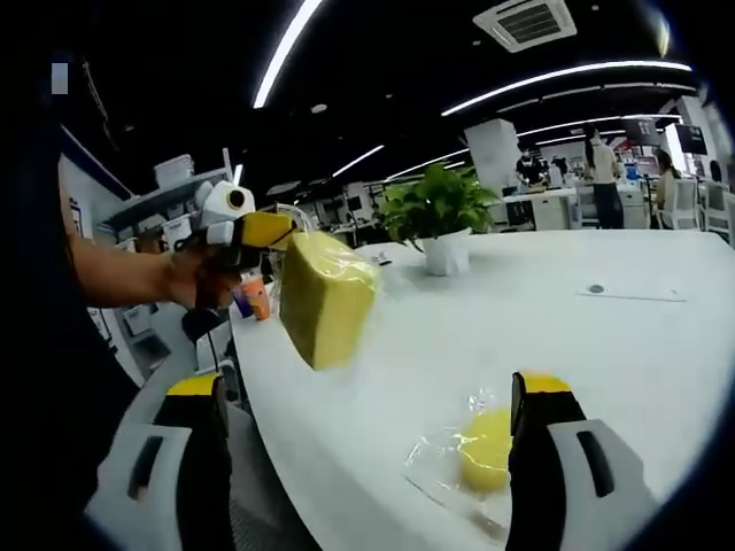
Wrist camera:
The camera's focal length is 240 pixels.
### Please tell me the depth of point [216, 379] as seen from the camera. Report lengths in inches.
3.4 inches or so.

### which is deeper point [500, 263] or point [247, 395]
Point [500, 263] is further.

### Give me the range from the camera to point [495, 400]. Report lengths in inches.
Roughly 9.3 inches from the viewpoint.

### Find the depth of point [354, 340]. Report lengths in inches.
That's 6.6 inches.

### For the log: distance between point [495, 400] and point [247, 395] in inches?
I get 16.6 inches.

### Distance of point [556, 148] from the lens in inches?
152.6 inches, roughly.

